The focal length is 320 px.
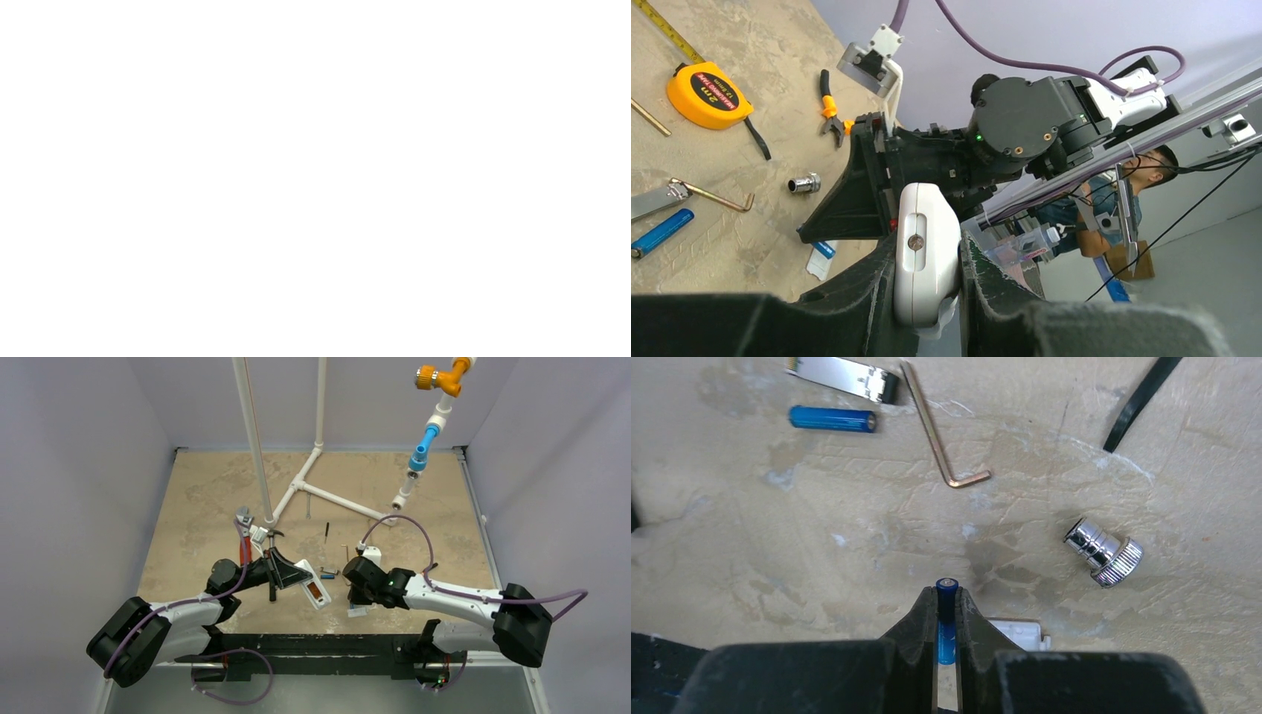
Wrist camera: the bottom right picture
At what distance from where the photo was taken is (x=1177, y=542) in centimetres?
14.2

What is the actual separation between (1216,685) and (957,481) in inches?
6.45

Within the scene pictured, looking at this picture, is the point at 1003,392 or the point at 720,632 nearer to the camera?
the point at 1003,392

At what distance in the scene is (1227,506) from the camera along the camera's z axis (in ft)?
0.435

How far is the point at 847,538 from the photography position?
7.19 inches

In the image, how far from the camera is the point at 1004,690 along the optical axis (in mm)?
30

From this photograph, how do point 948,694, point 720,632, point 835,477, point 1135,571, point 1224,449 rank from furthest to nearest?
point 720,632 > point 835,477 > point 1135,571 > point 1224,449 > point 948,694

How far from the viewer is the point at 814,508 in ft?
0.596

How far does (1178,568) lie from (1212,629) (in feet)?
0.118

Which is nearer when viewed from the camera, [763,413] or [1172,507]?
[1172,507]

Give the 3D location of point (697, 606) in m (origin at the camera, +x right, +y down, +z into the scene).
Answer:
(-0.188, 0.049, 0.235)

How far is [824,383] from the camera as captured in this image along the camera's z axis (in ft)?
0.480

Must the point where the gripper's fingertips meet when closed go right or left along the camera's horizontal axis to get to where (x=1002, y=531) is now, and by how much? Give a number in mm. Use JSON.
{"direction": "right", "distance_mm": 27}

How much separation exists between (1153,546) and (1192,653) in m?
0.061

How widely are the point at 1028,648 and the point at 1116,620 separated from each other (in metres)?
0.050

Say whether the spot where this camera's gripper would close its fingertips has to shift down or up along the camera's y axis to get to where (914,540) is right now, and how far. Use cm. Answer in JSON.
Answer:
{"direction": "up", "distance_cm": 2.6}

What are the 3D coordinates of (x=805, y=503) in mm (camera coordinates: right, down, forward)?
(-83, -20, 182)

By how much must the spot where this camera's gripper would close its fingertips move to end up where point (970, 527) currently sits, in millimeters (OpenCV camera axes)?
(11, -32, 15)

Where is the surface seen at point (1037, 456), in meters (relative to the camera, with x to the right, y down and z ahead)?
(0.038, -0.037, 0.144)

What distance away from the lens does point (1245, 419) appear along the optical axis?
0.121 metres

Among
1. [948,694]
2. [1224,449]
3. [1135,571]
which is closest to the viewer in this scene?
[948,694]

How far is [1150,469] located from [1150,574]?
0.160ft

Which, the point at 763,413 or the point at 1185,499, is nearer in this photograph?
the point at 1185,499

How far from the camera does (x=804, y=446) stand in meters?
0.170

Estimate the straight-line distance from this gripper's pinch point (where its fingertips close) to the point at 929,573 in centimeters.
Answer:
3.2

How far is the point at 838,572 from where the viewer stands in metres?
0.192

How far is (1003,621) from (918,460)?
0.095m
